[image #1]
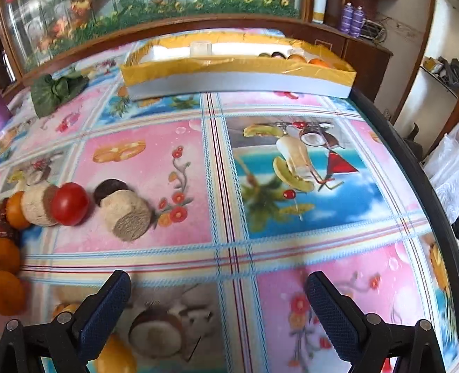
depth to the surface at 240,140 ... 7.2 inches.
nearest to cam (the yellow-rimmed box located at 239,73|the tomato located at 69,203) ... The tomato.
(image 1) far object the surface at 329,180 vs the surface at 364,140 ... The surface at 364,140.
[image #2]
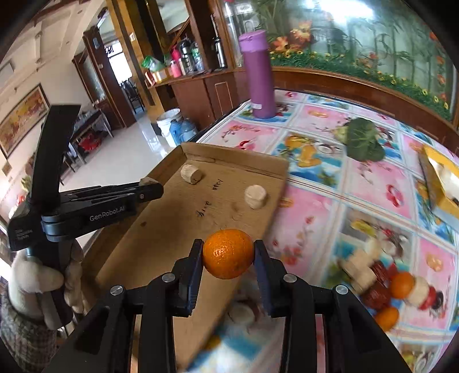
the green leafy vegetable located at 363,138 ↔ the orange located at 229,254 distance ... 12.2 inches.
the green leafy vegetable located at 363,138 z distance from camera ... 9.6 inches.
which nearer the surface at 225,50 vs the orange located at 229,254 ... The orange located at 229,254.
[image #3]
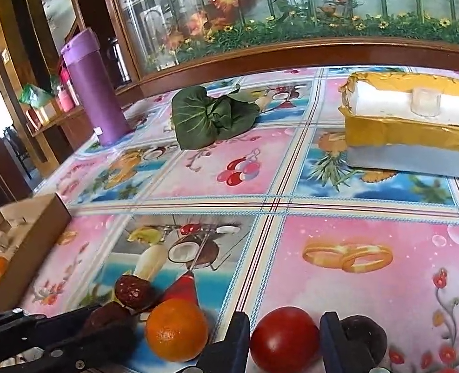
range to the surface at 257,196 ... 8.8 inches.
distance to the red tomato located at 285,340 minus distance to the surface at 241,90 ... -14.3 inches.
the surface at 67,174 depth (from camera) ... 18.1 inches.
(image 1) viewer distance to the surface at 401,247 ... 4.8 inches.
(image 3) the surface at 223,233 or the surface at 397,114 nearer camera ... The surface at 223,233.
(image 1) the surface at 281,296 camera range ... 4.2 inches.
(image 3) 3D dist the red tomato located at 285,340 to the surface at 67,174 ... 19.2 inches.
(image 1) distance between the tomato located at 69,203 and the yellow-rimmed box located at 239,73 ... 8.1 inches.
